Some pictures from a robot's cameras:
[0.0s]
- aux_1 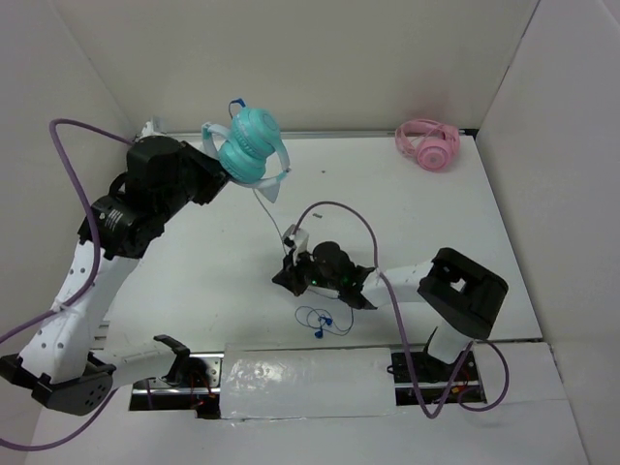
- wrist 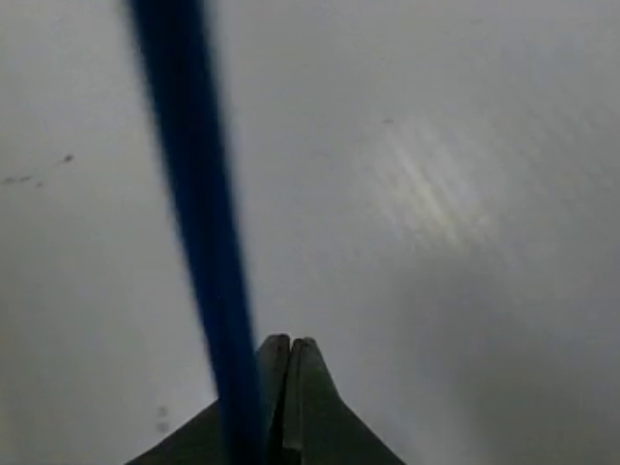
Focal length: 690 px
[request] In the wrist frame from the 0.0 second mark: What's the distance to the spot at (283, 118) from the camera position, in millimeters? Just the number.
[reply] 254
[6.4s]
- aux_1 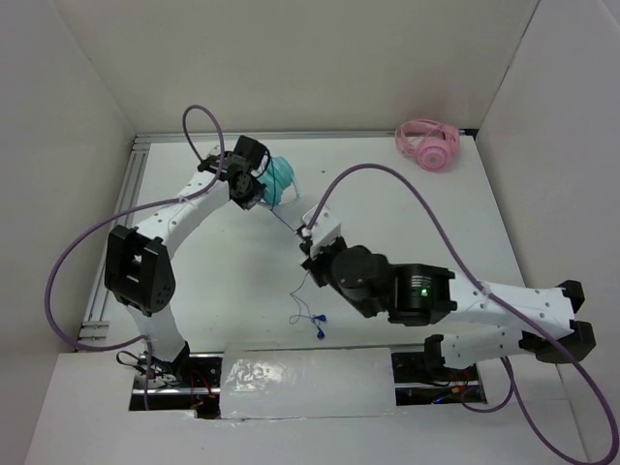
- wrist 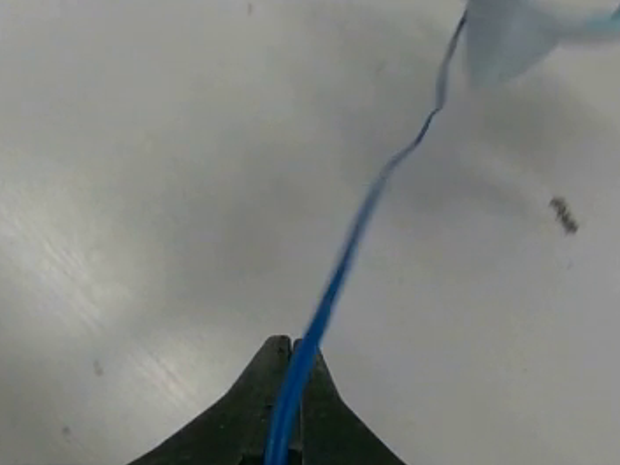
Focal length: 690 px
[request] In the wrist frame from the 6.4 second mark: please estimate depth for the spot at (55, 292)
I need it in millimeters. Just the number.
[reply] 424
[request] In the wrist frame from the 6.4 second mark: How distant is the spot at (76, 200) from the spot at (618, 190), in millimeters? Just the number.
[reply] 390
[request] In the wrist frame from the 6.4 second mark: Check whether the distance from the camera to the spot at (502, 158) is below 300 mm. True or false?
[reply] False
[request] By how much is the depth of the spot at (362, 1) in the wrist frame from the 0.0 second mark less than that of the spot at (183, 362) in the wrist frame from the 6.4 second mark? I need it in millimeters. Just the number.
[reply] 161
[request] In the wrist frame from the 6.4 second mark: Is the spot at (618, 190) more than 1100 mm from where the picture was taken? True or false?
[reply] False
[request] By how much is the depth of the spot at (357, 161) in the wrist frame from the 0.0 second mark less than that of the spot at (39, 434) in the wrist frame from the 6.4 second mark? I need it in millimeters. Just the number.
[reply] 155
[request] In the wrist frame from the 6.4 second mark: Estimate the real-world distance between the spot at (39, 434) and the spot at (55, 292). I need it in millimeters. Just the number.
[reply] 86
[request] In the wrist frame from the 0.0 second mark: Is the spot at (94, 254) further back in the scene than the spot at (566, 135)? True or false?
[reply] True
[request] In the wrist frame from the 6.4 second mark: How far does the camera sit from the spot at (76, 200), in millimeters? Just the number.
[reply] 448
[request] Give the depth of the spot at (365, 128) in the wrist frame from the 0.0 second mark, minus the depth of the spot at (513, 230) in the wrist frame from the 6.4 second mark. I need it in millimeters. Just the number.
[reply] -249
